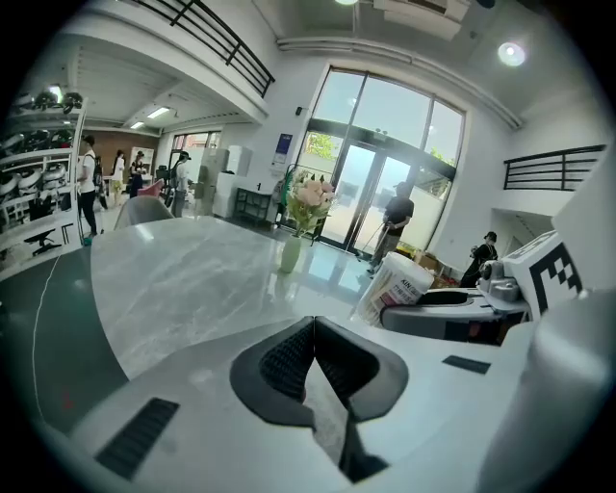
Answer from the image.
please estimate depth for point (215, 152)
Looks like 267 centimetres.
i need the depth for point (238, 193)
Roughly 292 centimetres from the viewpoint.
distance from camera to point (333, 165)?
Around 290 centimetres.
